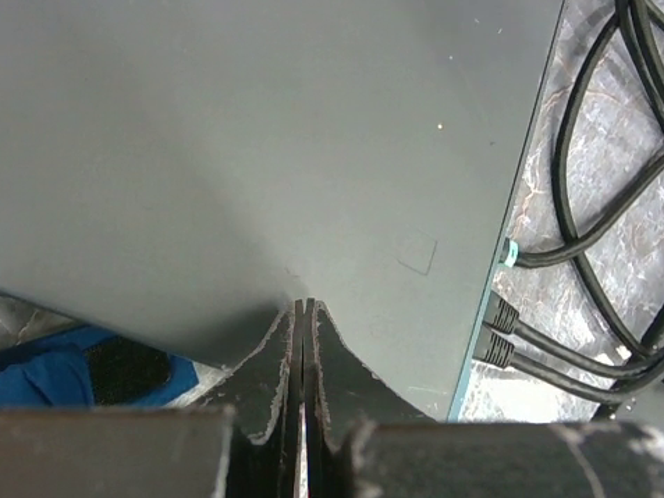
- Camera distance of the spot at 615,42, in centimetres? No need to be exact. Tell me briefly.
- Seen from the camera, the spot at 615,42 lies at a depth of 32cm.
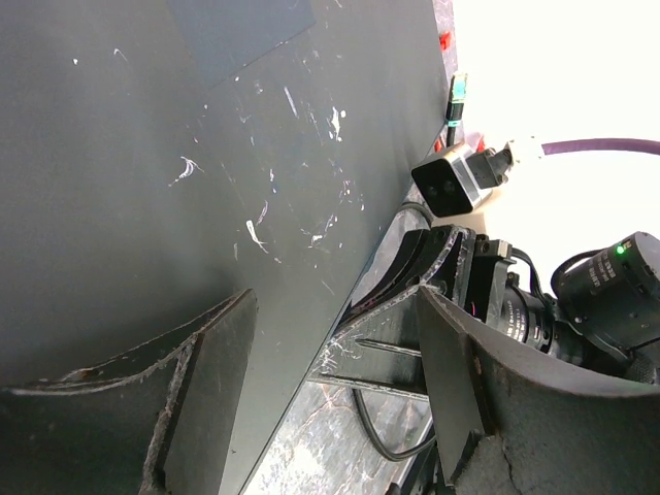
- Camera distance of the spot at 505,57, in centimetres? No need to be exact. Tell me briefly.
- Seen from the camera, the spot at 505,57 lies at a depth of 54cm.
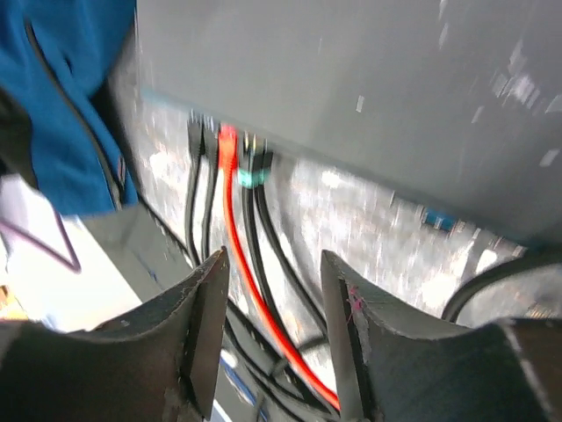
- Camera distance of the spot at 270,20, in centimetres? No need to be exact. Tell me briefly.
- Seen from the camera, the spot at 270,20 lies at a depth of 15cm.
